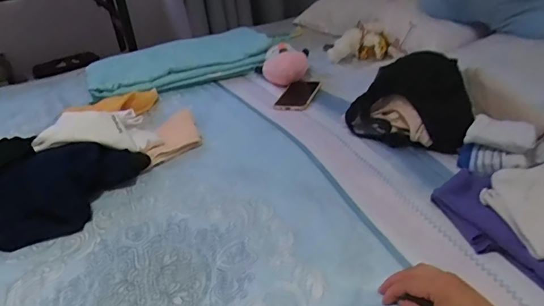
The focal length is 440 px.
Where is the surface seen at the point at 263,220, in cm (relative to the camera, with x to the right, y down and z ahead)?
(-1.2, 10.1, 65.4)

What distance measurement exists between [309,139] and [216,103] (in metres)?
0.283

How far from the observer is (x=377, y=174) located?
719mm

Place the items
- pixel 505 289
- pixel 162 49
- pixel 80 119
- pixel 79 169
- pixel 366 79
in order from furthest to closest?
pixel 162 49 → pixel 366 79 → pixel 80 119 → pixel 79 169 → pixel 505 289

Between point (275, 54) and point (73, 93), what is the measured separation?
0.554 metres

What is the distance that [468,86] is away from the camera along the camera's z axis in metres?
0.872

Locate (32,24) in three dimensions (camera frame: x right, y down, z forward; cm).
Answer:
(-102.6, -55.1, 187.3)

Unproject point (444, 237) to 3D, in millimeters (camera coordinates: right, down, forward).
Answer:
(234, 114, 595)

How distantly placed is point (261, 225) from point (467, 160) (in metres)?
0.368

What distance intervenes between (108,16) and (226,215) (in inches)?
51.42

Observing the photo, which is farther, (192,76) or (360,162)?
(192,76)

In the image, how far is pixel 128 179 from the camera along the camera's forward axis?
76.2 centimetres

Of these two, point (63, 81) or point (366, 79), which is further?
point (63, 81)

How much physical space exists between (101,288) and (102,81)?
682 mm

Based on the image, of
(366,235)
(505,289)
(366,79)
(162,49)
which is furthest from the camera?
(162,49)

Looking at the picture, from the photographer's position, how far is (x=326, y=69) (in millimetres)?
1194

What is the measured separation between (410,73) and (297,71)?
280 mm

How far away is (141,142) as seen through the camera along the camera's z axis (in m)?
0.814

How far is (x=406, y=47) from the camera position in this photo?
1.149 m

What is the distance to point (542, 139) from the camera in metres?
0.727

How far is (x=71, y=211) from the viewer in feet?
2.213

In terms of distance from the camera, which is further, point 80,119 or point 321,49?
point 321,49

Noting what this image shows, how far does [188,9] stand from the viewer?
1533mm
